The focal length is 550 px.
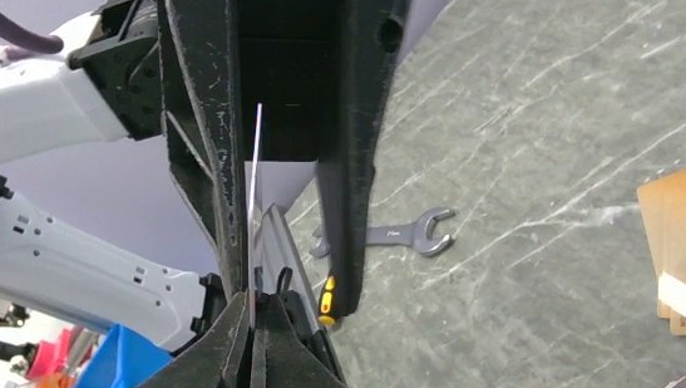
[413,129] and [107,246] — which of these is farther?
[413,129]

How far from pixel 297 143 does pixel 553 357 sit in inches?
10.43

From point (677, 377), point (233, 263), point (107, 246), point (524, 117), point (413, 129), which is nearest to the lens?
point (233, 263)

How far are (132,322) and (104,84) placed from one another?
257 millimetres

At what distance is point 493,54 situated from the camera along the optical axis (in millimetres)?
588

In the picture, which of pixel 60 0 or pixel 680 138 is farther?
pixel 60 0

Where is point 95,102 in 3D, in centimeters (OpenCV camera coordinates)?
(-13.5, -5.0, 28.7)

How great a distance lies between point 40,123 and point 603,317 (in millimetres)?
367

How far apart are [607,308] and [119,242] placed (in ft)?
2.117

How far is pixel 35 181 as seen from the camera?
69.0 cm

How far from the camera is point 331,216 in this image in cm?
16.5

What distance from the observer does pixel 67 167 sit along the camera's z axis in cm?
69.4

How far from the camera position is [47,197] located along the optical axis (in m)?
0.705

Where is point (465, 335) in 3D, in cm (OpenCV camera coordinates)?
(9.6, 11.3, 43.9)

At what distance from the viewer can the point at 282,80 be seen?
0.620 ft

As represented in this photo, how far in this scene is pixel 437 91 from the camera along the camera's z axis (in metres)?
0.635

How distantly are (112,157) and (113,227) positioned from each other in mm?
112

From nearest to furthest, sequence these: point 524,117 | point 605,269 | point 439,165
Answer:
1. point 605,269
2. point 524,117
3. point 439,165

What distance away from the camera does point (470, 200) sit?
0.510 meters

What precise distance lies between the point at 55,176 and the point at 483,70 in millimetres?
547

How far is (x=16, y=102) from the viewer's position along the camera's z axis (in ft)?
0.948

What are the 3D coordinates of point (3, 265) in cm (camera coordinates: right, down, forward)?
(-26.5, 5.5, 39.2)

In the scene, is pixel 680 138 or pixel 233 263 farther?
pixel 680 138
